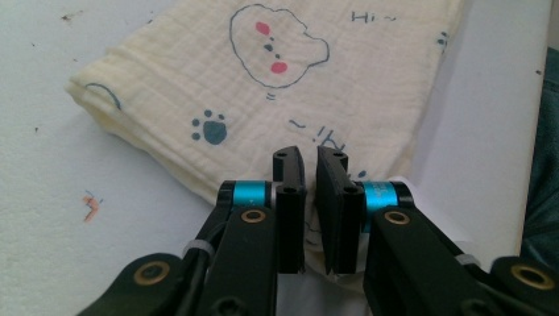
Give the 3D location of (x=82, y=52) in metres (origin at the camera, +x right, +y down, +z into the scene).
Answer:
(-0.110, -0.059, 0.159)

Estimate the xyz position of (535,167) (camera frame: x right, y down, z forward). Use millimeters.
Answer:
(211, 9, 231)

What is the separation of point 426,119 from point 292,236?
9.4 cm

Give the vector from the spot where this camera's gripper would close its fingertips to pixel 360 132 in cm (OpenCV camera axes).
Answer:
(2.6, -1.8, 1.5)

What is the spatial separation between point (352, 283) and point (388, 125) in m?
0.076

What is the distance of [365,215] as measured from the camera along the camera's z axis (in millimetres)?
76

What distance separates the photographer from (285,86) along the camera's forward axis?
0.137 meters

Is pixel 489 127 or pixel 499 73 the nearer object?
pixel 489 127

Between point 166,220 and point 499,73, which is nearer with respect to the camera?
point 166,220

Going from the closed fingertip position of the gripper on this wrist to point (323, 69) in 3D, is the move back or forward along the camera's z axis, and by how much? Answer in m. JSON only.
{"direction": "forward", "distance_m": 0.032}

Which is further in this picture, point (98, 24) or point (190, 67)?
point (98, 24)

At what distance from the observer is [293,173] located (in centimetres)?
8.4

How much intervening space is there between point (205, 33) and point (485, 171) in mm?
140

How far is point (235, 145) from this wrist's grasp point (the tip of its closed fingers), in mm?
30

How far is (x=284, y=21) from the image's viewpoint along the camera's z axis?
0.156 metres

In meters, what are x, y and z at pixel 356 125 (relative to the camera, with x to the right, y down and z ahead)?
(0.035, -0.014, 0.129)

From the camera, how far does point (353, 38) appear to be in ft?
0.518

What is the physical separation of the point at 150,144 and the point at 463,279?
0.350 ft

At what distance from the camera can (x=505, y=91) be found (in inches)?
5.68

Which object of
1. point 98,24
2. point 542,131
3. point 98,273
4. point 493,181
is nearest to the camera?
point 98,273

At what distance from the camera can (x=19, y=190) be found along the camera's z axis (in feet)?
0.366

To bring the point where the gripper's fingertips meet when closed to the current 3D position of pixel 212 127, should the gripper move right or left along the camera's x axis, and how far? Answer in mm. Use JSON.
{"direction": "left", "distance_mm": 37}

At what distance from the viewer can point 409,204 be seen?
0.256 ft

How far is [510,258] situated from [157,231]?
0.102 m

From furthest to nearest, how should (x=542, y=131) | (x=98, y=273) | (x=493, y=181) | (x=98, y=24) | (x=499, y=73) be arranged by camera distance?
(x=542, y=131) > (x=98, y=24) > (x=499, y=73) > (x=493, y=181) > (x=98, y=273)

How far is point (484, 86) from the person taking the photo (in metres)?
0.146

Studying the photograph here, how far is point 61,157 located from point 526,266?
6.18 inches
